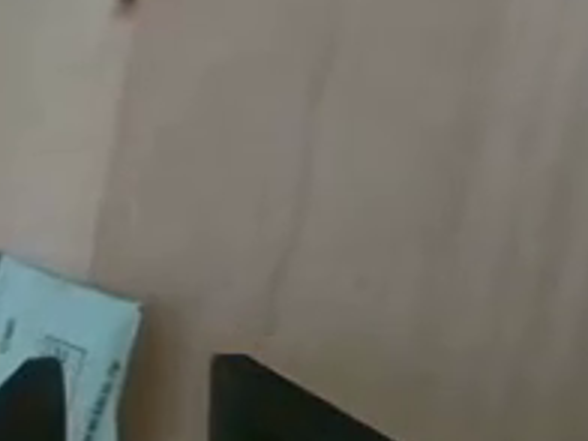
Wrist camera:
Q1. If I'm looking through this camera, how far away is the spot at pixel (172, 328), in centimetres? Return JSON.
A1. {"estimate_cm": 13.3}

Q2. Estimate the camera's range to the spot at pixel (82, 223). Report lengths in centimetres. Return JSON.
A2. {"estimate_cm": 13.6}

Q3. Can you tell if the spot at pixel (586, 352) is more than 7 centimeters away from the camera? Return JSON.
A3. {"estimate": true}

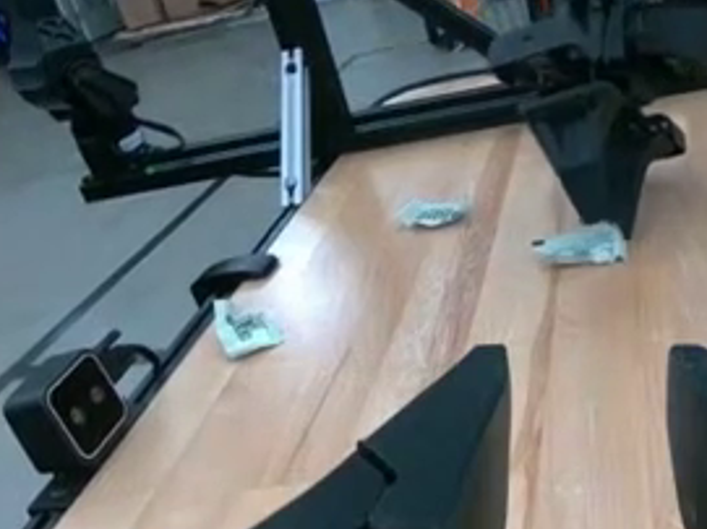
Q4. If I'm looking through this camera, how far away is the spot at pixel (658, 350), in centimetres? Return JSON.
A4. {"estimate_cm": 39.0}

Q5. Estimate the camera's range to the spot at pixel (695, 449). Report lengths in centimetres. Return JSON.
A5. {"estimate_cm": 8.8}

Q6. Can you tell if the spot at pixel (337, 269) is more than 44 centimeters away from the camera? Return JSON.
A6. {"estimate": true}

